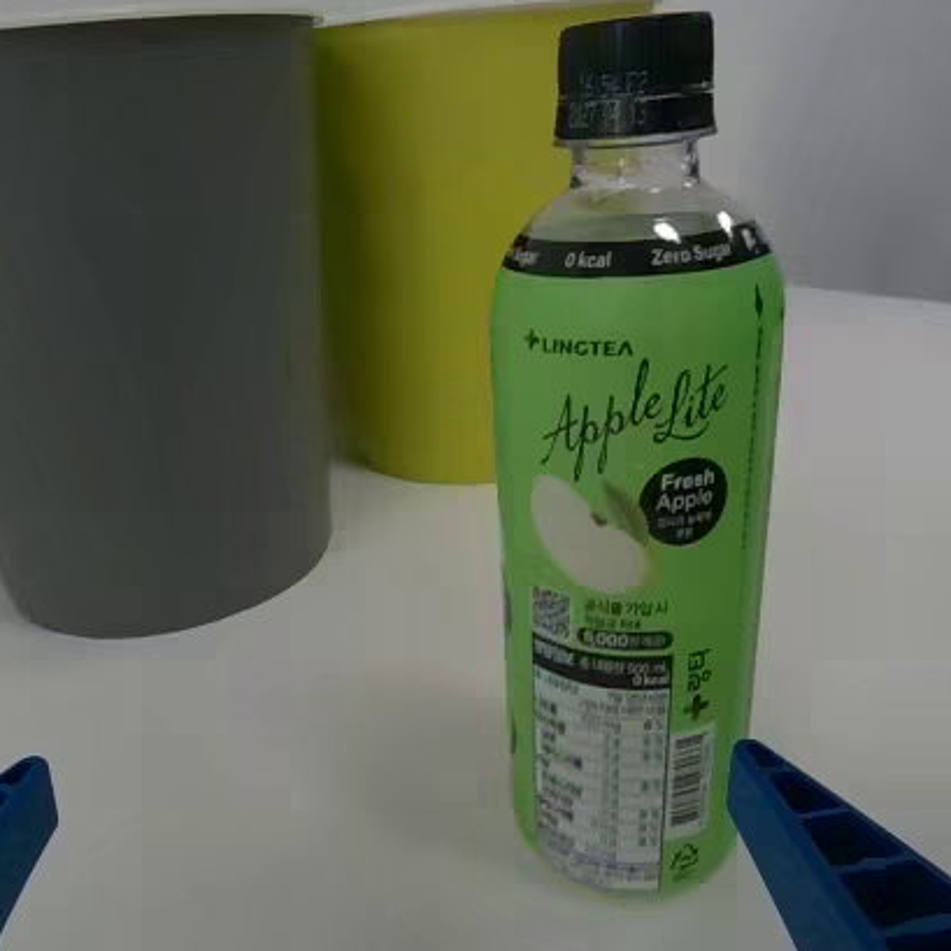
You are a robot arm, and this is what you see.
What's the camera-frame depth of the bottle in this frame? About 18.3 cm
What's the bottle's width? About 5.9 cm
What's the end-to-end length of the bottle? About 20.0 cm
